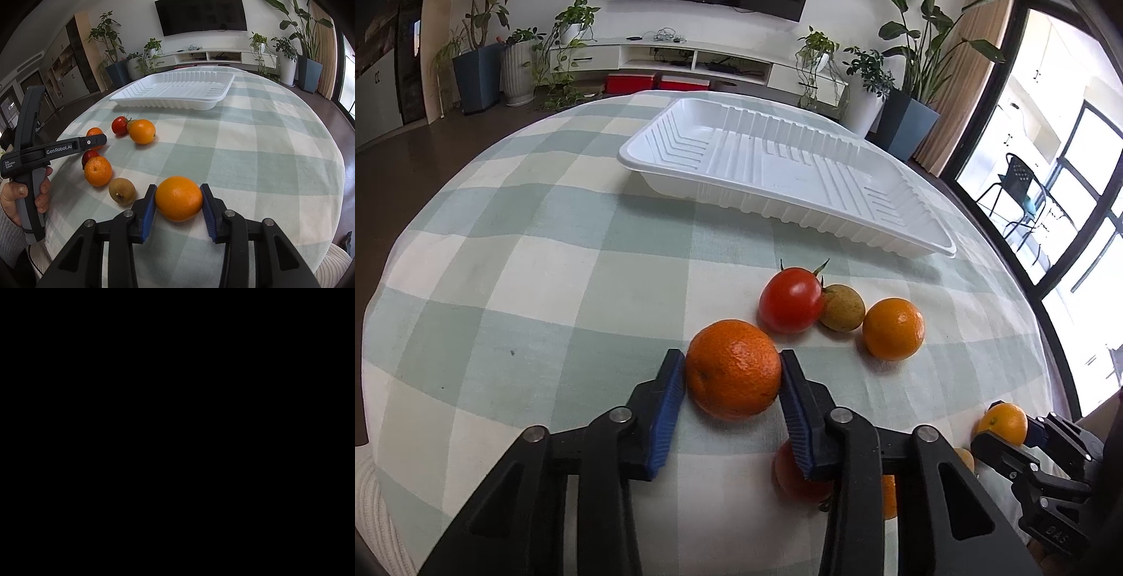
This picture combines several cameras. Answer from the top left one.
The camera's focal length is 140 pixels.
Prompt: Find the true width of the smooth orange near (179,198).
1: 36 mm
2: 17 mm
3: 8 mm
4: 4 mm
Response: 1

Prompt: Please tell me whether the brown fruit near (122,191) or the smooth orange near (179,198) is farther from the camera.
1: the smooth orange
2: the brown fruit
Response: 2

